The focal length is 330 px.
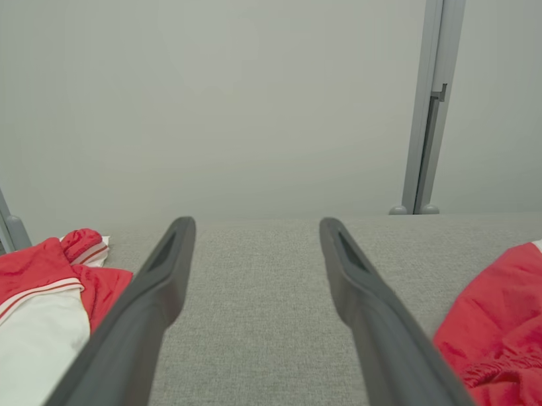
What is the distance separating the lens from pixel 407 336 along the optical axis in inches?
2.54

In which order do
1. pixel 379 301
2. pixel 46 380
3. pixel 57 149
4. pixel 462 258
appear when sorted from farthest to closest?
pixel 57 149, pixel 462 258, pixel 46 380, pixel 379 301

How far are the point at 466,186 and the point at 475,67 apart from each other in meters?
0.251

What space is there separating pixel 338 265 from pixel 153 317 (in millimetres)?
47

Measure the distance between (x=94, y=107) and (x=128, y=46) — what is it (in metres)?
0.152

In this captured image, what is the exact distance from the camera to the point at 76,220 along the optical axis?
0.808m

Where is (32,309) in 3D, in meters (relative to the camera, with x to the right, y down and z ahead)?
(-0.207, 0.093, 0.271)

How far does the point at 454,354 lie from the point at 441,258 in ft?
0.477

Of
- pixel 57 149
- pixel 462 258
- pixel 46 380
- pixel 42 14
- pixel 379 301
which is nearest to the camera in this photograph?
pixel 379 301

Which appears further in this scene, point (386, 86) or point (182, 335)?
point (386, 86)

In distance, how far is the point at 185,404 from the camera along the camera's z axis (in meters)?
0.213

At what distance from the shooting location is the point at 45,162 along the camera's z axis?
748 mm

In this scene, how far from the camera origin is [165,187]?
75.6 centimetres

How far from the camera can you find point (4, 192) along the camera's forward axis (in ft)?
2.601

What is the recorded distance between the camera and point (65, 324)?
0.261m

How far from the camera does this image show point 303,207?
0.757 metres

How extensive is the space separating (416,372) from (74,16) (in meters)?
0.794

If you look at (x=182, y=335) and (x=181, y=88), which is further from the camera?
(x=181, y=88)

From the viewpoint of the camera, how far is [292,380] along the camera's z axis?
22.3cm

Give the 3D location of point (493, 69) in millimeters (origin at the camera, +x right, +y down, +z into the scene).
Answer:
(425, -256, 611)

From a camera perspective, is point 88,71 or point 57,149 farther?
point 57,149

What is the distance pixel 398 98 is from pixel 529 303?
0.505 meters

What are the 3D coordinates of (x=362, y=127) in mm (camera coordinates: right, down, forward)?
(191, -155, 673)
